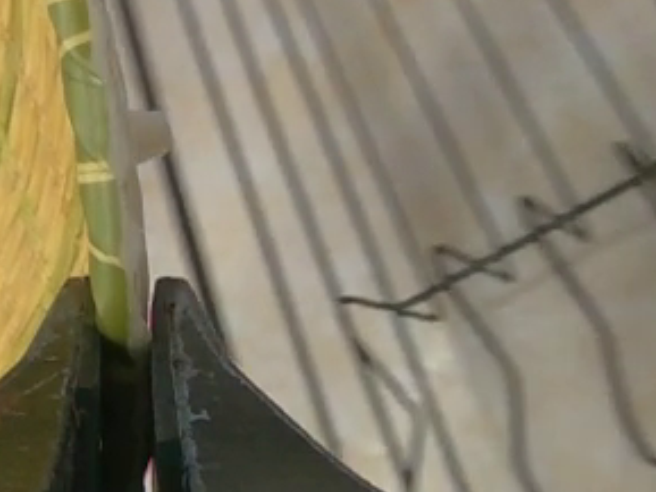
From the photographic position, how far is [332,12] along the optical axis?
1.519 feet

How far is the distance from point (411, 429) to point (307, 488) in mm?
324

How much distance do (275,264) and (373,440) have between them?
9.1 cm

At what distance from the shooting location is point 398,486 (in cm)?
39.4

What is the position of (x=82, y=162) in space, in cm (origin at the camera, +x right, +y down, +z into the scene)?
(-2.8, -1.0, 10.9)

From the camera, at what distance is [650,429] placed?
1.153 feet

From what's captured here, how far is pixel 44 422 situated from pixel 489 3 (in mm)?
362

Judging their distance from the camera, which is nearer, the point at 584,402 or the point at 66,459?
the point at 66,459

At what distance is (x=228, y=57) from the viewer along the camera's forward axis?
1.618ft

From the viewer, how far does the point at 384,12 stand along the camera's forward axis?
17.54 inches

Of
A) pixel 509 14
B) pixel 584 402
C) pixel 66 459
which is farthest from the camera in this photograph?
pixel 509 14

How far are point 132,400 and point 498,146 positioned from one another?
0.995ft

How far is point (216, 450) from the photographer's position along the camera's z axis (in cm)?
8.5

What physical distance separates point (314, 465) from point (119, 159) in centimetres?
4.4

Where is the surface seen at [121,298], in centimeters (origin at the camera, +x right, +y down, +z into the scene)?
(-2.5, 0.6, 11.5)

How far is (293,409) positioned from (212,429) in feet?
1.120

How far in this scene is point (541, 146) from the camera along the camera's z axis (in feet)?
1.287

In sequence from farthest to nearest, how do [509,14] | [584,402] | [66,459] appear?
[509,14]
[584,402]
[66,459]

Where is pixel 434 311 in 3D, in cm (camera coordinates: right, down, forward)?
(4.0, 2.5, 40.2)

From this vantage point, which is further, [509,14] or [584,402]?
[509,14]

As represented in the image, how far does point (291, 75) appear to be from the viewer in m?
0.467

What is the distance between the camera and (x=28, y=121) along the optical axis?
0.180m
